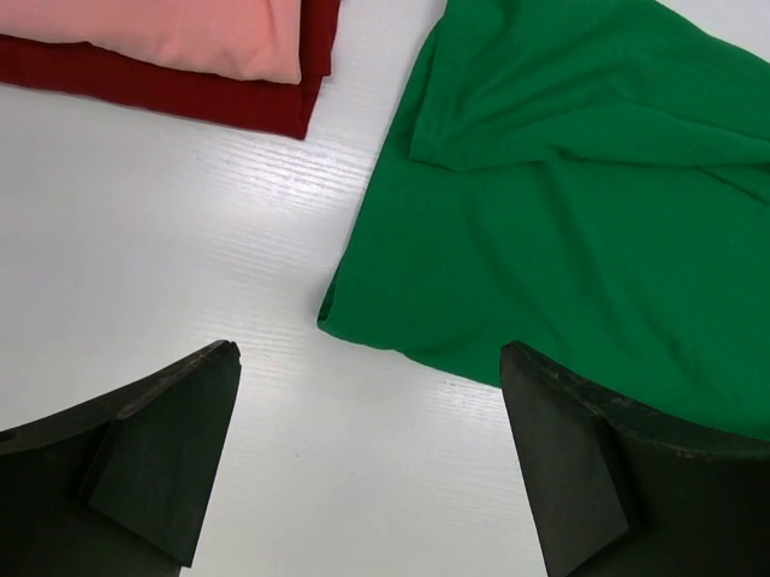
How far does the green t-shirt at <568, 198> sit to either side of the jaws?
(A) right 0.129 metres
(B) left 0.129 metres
A
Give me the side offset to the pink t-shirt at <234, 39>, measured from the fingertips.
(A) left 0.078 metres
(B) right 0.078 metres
A
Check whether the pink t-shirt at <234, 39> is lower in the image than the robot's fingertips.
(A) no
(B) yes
A
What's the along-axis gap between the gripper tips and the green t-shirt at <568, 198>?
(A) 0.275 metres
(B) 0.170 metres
B
